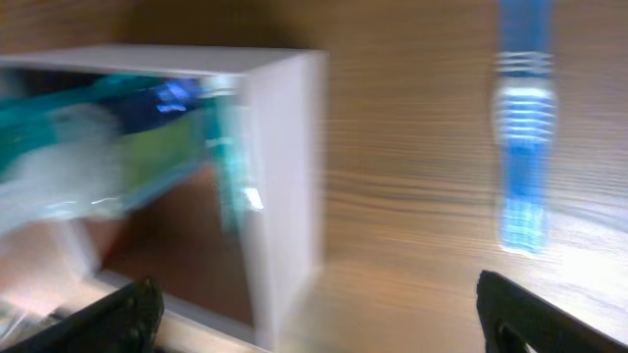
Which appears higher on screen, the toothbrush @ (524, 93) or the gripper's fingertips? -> The toothbrush @ (524, 93).
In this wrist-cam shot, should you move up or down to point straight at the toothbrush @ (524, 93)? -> Up.
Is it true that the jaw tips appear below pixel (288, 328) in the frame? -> No.
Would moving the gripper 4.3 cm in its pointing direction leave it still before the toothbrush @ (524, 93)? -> Yes.
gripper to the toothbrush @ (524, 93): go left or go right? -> Right.
